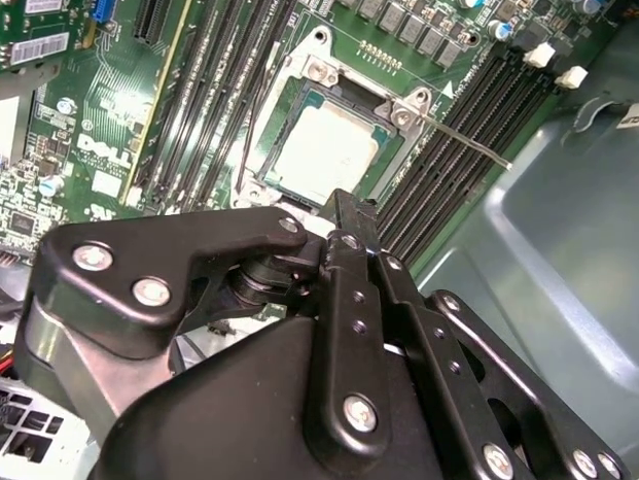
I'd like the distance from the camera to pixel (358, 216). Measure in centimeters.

15.2 cm

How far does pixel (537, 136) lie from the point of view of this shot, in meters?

0.210 m

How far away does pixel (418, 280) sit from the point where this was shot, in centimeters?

25.3 cm

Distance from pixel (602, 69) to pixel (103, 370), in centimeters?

22.8 cm

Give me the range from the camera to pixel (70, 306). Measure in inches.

2.5 in

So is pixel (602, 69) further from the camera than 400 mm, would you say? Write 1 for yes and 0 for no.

0

